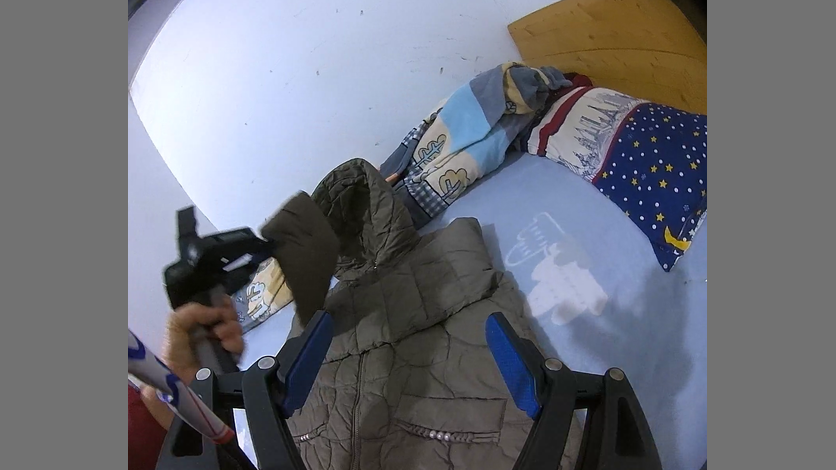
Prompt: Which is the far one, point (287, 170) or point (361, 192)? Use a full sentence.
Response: Between point (287, 170) and point (361, 192), the one lying at greater depth is point (287, 170).

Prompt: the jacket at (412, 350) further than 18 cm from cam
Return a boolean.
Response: True

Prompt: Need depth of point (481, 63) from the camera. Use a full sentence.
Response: Relative to the camera, point (481, 63) sits at a depth of 83.7 cm.

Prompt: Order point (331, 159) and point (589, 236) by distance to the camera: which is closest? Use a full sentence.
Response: Weighing point (331, 159) against point (589, 236) for camera distance, the nearer is point (589, 236).

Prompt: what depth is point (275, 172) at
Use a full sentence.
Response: Seen from the camera, point (275, 172) lies at a depth of 100.1 cm.

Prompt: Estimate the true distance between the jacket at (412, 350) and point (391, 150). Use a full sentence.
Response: In the real scene, the jacket at (412, 350) and point (391, 150) are separated by 89.8 cm, point to point.

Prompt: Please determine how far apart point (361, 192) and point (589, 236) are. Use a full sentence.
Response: Measured point to point, point (361, 192) and point (589, 236) are 48.9 cm apart.

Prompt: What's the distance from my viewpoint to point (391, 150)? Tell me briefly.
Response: Point (391, 150) is at a depth of 102.2 cm.

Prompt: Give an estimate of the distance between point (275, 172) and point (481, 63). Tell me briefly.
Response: The Euclidean distance from point (275, 172) to point (481, 63) measures 108.7 cm.

